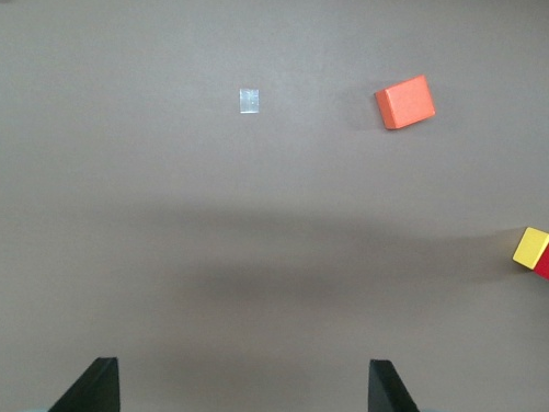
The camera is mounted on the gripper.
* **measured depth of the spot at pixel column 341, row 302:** 58.9 cm
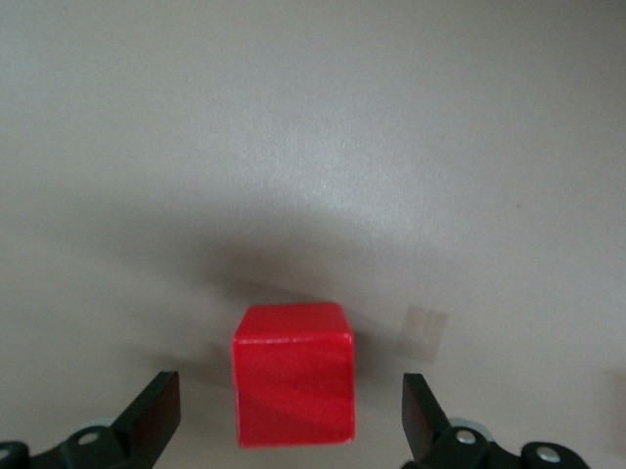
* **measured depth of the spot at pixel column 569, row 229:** 20.1 cm
